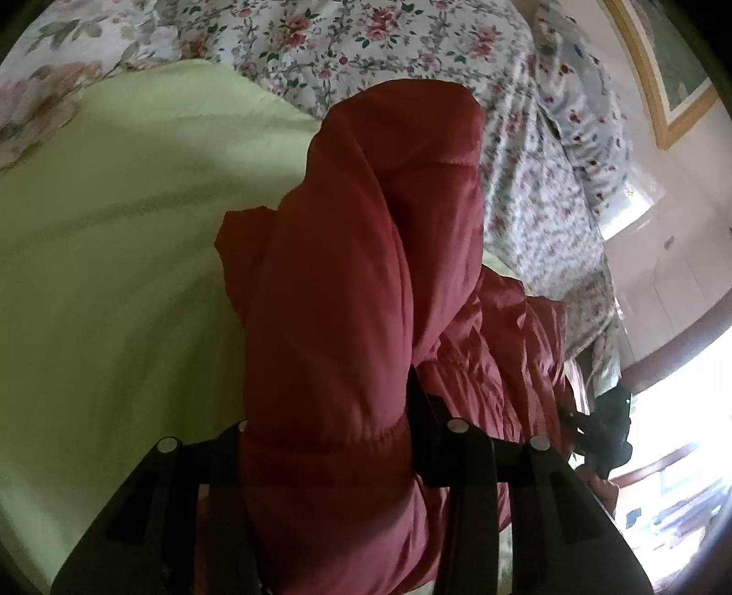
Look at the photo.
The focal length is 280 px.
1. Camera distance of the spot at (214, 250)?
8.0 inches or so.
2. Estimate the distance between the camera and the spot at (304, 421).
That's 2.7 inches.
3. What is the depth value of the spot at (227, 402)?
6.4 inches from the camera.
